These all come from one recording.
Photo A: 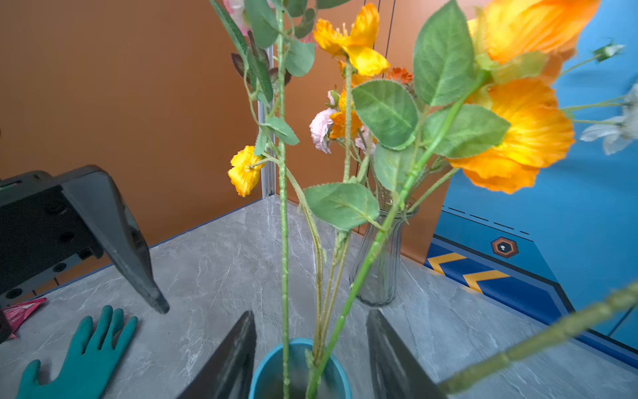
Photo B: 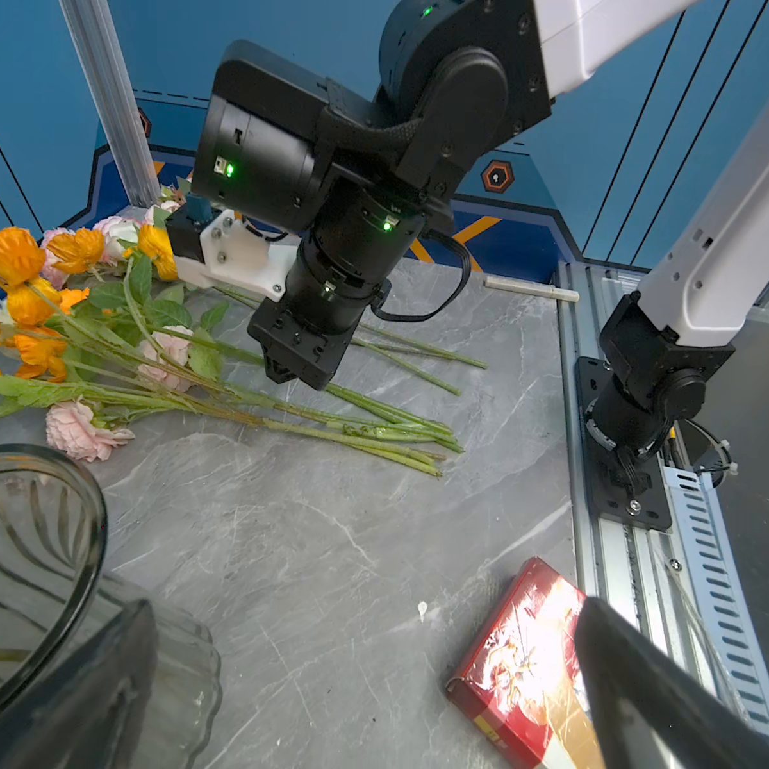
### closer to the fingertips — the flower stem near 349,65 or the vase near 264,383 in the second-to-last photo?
vase

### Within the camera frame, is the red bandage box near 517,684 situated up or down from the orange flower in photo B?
down

